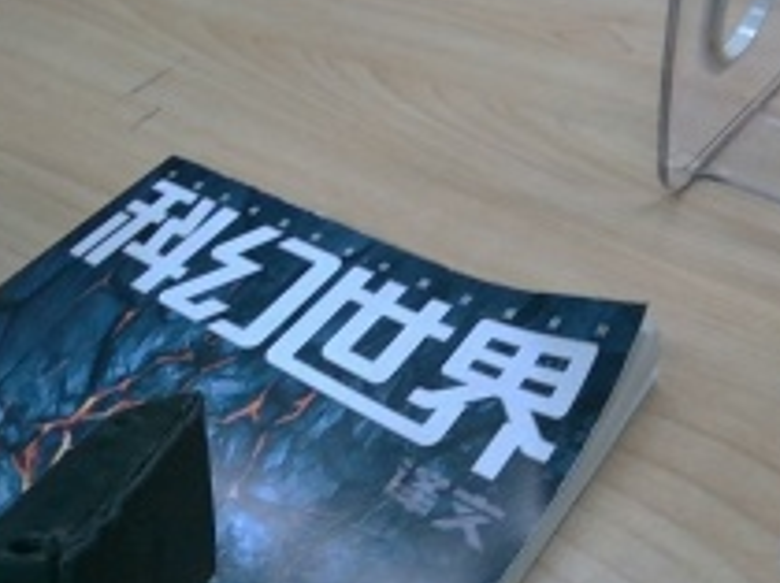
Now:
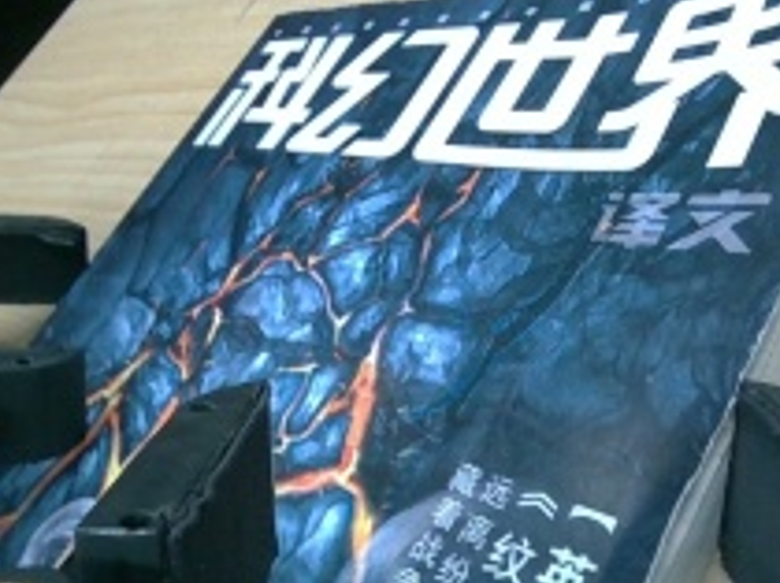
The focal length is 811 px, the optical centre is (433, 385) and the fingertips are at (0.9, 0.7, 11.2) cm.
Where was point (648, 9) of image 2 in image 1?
[464, 311]
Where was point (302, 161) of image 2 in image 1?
[171, 318]
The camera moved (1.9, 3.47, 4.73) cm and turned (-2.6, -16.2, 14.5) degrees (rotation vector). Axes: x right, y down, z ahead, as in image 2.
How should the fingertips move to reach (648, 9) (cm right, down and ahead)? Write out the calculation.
Same point in image 1: (464, 311)
Lens distortion: small
With the camera's turn undone = (464, 311) rotated by (2.6, 16.2, -14.5) degrees = (675, 233)
Parallax in y = 233 - 9 = 224 px
Pixels from centre = 233 - 385 = -152 px
Depth = (focal length · move down - pixels from centre · move ahead) / parallax = (811 · 3.47 - (-152) · 4.73) / 224 = (2814.17 - (-718.96)) / 224 = 3533.13 / 224 = 15.8 cm
Right of the camera = (x - centre x) · depth / focal length = (648 - 433) · 15.8 / 811 = 4.2 cm
Down from the camera = (y - centre y) · depth / focal length = (9 - 385) · 15.8 / 811 = -7.3 cm
Offset = (right, down, depth) - fingertips = (4.2, -7.3, 15.8) - (0.9, 0.7, 11.2) = (3.3, -8.0, 4.6) cm
Would the fingertips close on that exact spot? no
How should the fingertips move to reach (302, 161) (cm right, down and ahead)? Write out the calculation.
Same point in image 1: (171, 318)
Lens distortion: small
With the camera's turn undone = (171, 318) rotated by (2.6, 16.2, -14.5) degrees = (394, 322)
Parallax in y = 322 - 161 = 161 px
Pixels from centre = 322 - 385 = -63 px
Depth = (focal length · move down - pixels from centre · move ahead) / parallax = (811 · 3.47 - (-63) · 4.73) / 161 = (2814.17 - (-297.99)) / 161 = 3112.16 / 161 = 19.3 cm
Right of the camera = (x - centre x) · depth / focal length = (302 - 433) · 19.3 / 811 = -3.1 cm
Down from the camera = (y - centre y) · depth / focal length = (161 - 385) · 19.3 / 811 = -5.3 cm
Offset = (right, down, depth) - fingertips = (-3.1, -5.3, 19.3) - (0.9, 0.7, 11.2) = (-4.0, -6.0, 8.1) cm
Would the fingertips close on that exact spot? no
